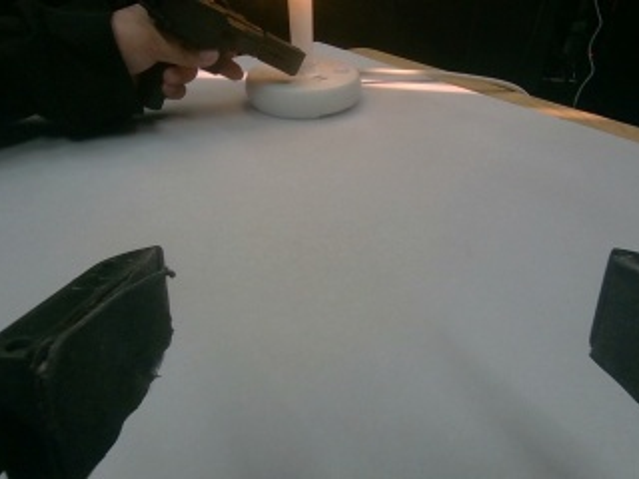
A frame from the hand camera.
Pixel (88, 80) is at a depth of 14.4 inches.
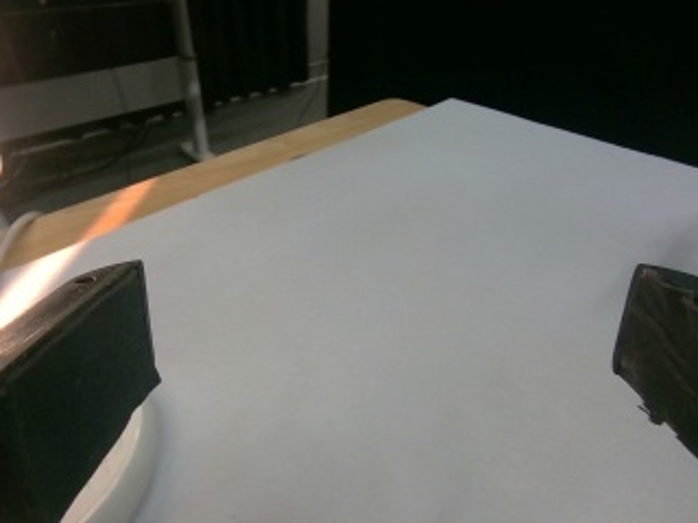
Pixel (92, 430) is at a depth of 2.9 inches.
